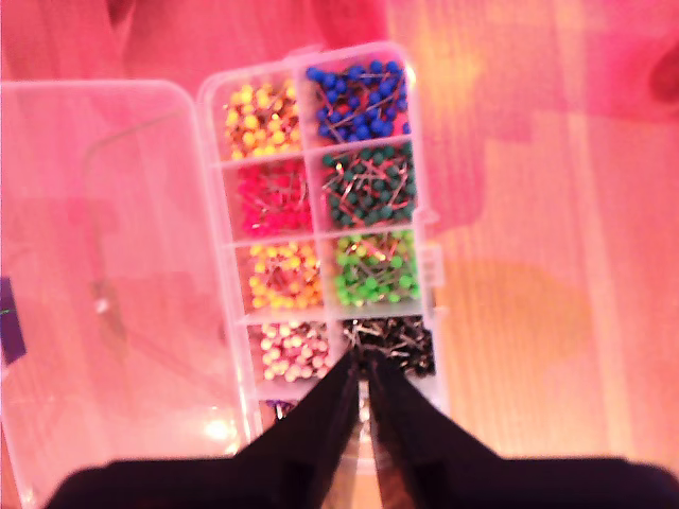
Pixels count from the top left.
- Pick the farther one: the spot at pixel (381, 391) or the spot at pixel (658, 463).
= spot at pixel (658, 463)
- Tell me which of the spot at pixel (281, 141) and the spot at pixel (226, 405) is more distant from the lens.
= spot at pixel (226, 405)
- Determine the distance from the spot at pixel (24, 148) to the spot at pixel (226, 405). Use centimetres.
= 12.4
- Could you figure out which of the spot at pixel (387, 110) and the spot at pixel (24, 148) is farther away?
= spot at pixel (24, 148)
